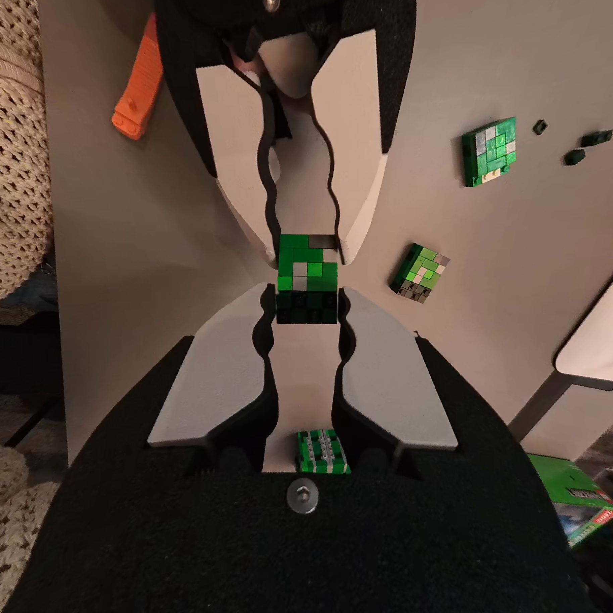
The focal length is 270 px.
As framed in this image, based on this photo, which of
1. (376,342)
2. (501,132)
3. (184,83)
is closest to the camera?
(376,342)

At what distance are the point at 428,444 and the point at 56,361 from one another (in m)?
0.419

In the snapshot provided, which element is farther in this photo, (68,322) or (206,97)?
(68,322)

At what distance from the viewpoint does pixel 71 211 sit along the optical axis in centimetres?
20.6

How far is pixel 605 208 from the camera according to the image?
0.878 ft

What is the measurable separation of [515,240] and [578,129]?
9.6 cm

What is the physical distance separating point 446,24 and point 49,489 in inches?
17.29

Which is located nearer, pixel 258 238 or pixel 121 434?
pixel 121 434

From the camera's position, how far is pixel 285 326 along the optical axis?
0.906ft

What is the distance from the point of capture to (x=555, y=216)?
0.264 meters

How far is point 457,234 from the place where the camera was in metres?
0.259

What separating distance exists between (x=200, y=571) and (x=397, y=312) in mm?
274

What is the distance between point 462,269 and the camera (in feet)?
0.905

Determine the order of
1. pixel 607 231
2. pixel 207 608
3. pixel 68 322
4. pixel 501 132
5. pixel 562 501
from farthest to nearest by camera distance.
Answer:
pixel 562 501
pixel 607 231
pixel 68 322
pixel 501 132
pixel 207 608

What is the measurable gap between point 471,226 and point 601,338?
0.840 feet

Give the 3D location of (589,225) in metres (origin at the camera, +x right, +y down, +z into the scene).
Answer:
(0.284, -0.081, 0.273)

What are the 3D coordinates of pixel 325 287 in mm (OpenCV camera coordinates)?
(10, -10, 143)

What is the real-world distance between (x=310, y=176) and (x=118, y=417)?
20.8 cm

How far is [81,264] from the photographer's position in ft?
0.733

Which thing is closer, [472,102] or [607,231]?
[472,102]

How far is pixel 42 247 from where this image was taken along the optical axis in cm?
22.8

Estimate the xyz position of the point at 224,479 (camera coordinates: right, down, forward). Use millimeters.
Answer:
(-16, 33, 51)

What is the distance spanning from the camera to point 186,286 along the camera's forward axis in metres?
0.244
